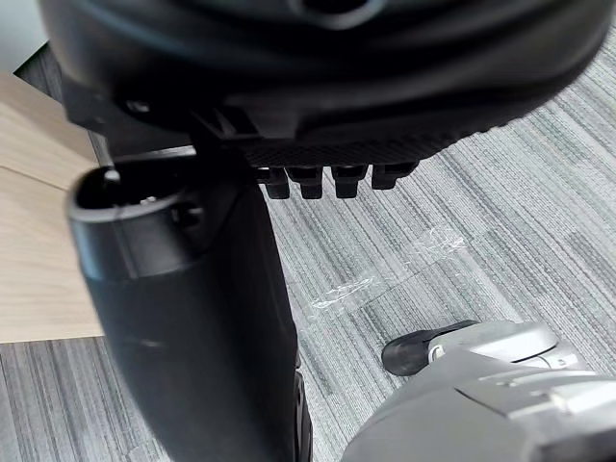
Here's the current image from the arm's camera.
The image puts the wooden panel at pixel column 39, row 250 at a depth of 0.511m.
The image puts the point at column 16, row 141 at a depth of 0.637m.
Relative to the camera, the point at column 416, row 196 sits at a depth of 0.601m.
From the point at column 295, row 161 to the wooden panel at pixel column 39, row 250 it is 0.660m.
